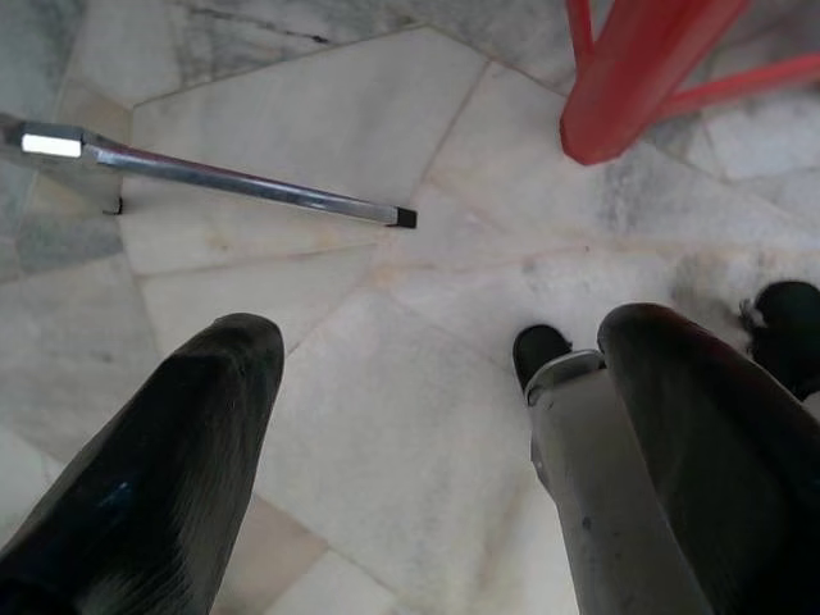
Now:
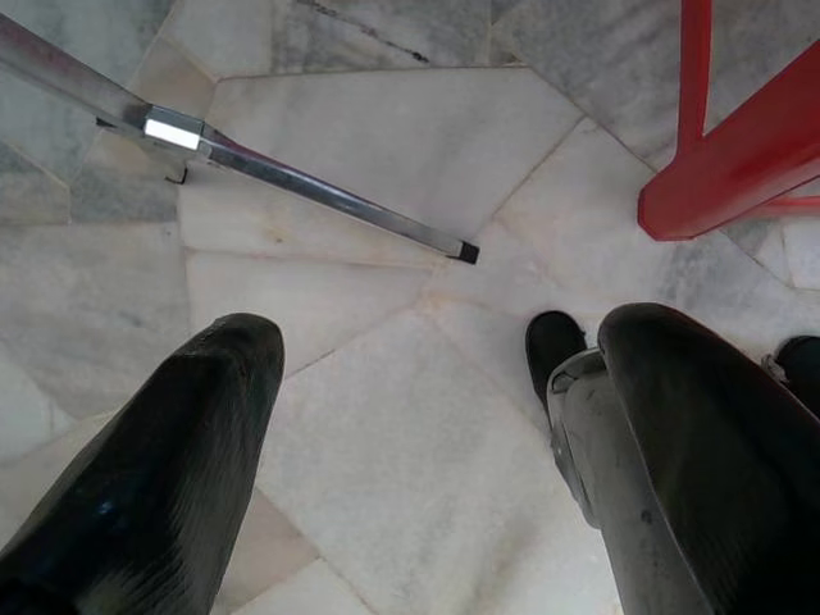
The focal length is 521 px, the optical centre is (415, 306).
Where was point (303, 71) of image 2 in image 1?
[212, 78]
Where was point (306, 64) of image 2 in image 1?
[214, 71]
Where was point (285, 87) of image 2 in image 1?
[198, 98]
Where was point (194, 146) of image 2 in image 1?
[77, 154]
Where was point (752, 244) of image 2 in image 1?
[679, 148]
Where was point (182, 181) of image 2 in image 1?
[119, 211]
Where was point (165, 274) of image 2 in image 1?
[124, 305]
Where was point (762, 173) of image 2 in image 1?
[645, 63]
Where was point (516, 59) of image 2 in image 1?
[413, 20]
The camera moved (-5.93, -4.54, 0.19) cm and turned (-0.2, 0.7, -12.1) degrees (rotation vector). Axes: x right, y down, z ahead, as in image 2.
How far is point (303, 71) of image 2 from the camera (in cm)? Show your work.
In image 1: (212, 78)
Lens distortion: small
Without the rotation = (212, 78) rotated by (0.2, -0.7, 12.1) degrees = (257, 36)
Disparity in x = 257 - 303 = -46 px
Pixels from centre = 257 - 415 = -158 px
Depth = (focal length · move right - pixels from centre · move ahead) / disparity = (521 · (-5.93) - (-158) · 0.19) / (-46) = (-3089.53 - (-30.02)) / (-46) = -3059.51 / (-46) = 66.5 cm
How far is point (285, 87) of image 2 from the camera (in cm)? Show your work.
In image 1: (198, 98)
Lens distortion: small
Without the rotation = (198, 98) rotated by (0.2, -0.7, 12.1) degrees = (239, 53)
Disparity in x = 239 - 285 = -46 px
Pixels from centre = 239 - 415 = -176 px
Depth = (focal length · move right - pixels from centre · move ahead) / disparity = (521 · (-5.93) - (-176) · 0.19) / (-46) = (-3089.53 - (-33.44)) / (-46) = -3056.09 / (-46) = 66.4 cm
